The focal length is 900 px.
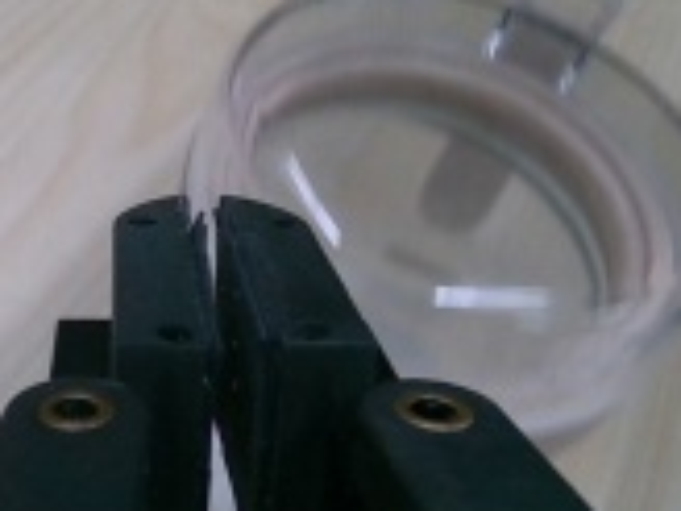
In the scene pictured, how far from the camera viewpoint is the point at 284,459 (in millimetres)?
81

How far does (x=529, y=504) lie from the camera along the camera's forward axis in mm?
66

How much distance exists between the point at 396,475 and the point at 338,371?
17mm

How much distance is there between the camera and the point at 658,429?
25.3 cm

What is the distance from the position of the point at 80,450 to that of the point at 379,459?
2.3 cm

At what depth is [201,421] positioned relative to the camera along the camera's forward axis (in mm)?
82

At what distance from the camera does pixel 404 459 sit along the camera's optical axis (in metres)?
0.07

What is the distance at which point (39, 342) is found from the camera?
21.8 centimetres

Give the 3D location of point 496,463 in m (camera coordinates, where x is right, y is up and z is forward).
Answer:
(0.011, -0.015, 0.071)

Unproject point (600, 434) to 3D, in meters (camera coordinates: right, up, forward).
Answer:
(0.064, -0.046, 0.247)

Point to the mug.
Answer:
[467,193]

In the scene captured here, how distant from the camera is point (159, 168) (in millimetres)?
262

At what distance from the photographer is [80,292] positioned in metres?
0.23
